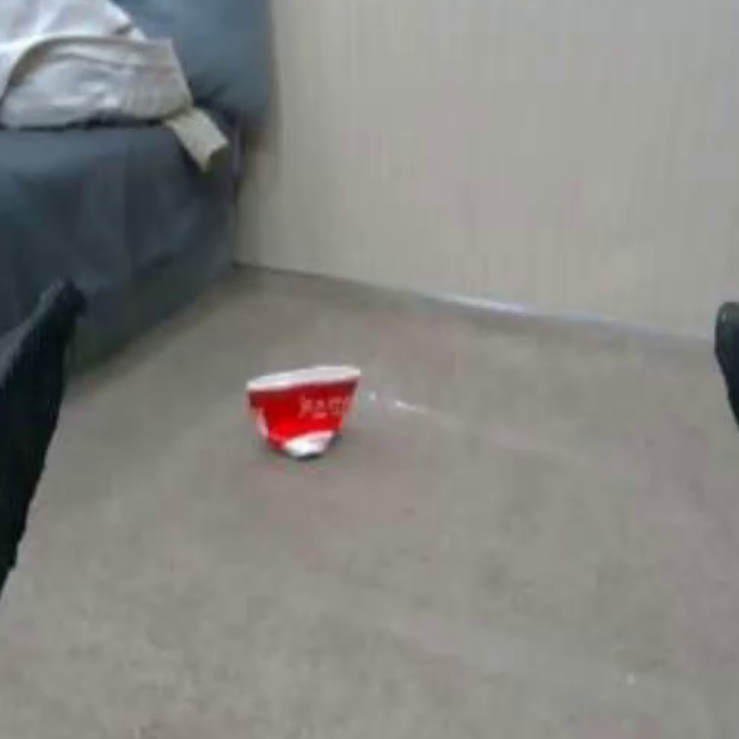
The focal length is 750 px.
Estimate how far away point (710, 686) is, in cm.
68.9
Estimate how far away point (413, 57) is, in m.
1.470
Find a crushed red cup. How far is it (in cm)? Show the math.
Location: (298, 405)
Edge pixels: (256, 421), (350, 405)
Size in the image = √((350 - 256)² + (421 - 405)²) = 95 px
True size ≈ 13.3 cm
Depth = focal length · true size / size in the image = 750 · 13.3 / 95 = 105.0 cm
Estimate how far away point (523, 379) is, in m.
1.246
